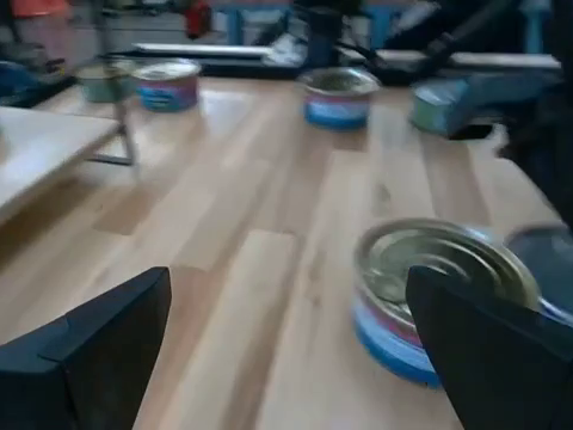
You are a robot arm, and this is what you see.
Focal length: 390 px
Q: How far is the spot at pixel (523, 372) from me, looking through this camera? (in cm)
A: 7.0
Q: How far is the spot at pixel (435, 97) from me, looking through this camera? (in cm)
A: 42.9
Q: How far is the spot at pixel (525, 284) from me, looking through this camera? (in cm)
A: 19.3
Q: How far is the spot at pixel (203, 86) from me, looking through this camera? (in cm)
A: 56.1
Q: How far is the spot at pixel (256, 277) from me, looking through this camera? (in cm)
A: 25.4
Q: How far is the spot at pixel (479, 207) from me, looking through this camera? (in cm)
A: 32.0
